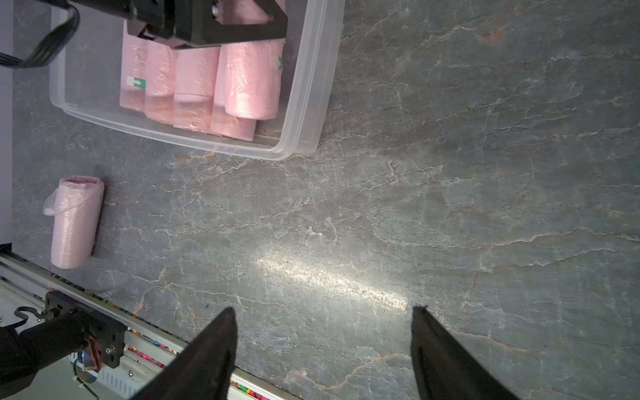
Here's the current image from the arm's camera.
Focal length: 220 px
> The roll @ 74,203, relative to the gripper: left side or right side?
left
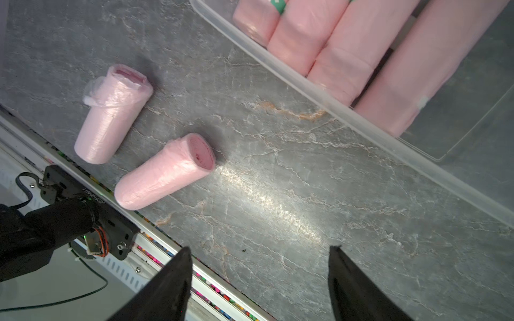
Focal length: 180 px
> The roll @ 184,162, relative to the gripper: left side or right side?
left
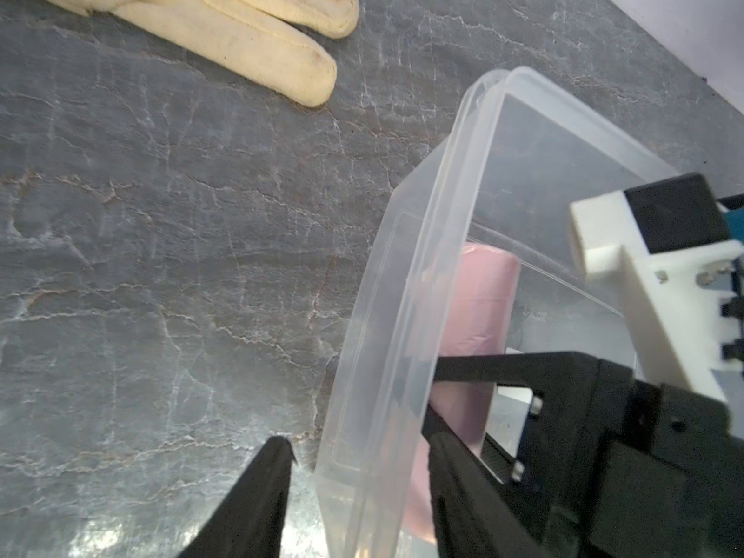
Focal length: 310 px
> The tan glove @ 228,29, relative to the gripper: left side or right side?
left
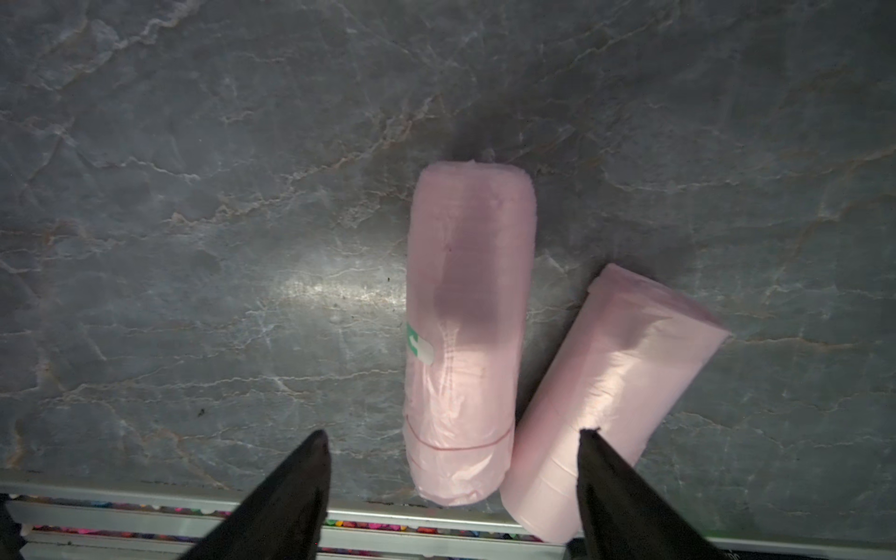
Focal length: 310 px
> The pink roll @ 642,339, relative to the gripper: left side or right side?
right
